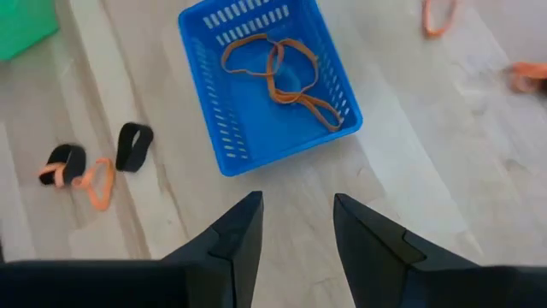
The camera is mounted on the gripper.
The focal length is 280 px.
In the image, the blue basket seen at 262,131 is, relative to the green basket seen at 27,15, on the right.
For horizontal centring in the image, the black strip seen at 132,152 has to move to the right.
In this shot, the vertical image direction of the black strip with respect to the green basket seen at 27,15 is down.
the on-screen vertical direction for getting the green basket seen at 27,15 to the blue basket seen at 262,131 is down
